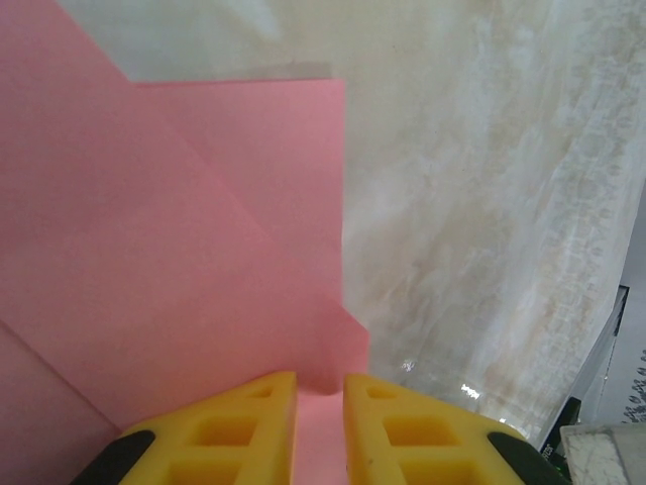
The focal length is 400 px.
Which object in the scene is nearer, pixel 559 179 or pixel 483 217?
pixel 483 217

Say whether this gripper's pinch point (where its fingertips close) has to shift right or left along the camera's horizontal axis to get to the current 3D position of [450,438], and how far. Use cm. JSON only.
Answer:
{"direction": "right", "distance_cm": 2.1}

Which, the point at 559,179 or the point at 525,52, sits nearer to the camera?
the point at 525,52

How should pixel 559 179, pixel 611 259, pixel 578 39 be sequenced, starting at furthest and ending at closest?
pixel 611 259 > pixel 559 179 > pixel 578 39

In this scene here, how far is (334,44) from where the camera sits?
79 millimetres

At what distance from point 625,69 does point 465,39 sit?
208 mm

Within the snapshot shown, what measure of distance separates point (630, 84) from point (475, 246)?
0.707 feet

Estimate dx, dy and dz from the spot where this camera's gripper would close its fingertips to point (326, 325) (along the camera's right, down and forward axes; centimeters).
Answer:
(0.2, -1.5, 0.3)

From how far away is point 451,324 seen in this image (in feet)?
0.501

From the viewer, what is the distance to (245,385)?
0.268ft

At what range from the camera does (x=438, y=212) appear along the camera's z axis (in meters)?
0.124

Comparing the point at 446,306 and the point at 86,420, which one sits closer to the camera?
the point at 86,420

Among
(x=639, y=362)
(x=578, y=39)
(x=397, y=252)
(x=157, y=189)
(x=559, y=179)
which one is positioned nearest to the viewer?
(x=157, y=189)

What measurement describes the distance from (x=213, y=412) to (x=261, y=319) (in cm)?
2.0

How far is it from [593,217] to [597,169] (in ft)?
0.140

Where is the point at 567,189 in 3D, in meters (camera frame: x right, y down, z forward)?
(0.141, -0.032, 0.221)

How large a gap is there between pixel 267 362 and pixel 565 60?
0.592 ft

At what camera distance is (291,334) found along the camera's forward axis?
0.088m

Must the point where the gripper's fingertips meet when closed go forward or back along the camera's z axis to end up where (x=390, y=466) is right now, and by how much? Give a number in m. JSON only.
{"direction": "back", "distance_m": 0.039}

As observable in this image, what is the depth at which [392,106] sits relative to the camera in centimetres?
9.6

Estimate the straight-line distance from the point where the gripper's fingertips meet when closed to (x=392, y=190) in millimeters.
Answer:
53

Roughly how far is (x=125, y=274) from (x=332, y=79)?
54 mm

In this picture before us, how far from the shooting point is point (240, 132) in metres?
0.069

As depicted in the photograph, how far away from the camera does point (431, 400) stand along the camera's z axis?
7.5 cm

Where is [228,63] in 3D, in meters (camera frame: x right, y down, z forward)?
(-0.014, -0.030, 0.064)

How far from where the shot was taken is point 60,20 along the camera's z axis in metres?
0.048

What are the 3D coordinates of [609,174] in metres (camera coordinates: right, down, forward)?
(0.213, -0.052, 0.286)
